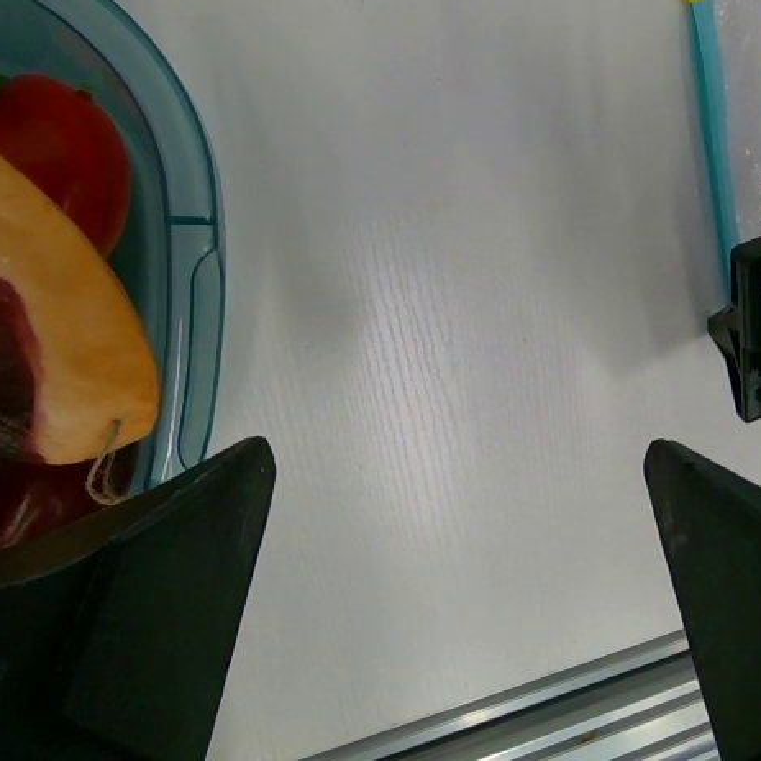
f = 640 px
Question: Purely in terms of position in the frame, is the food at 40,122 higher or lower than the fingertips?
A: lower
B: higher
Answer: B

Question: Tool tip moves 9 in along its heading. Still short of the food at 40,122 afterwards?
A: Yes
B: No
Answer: B

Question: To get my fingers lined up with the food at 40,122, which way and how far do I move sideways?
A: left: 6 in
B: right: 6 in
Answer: A

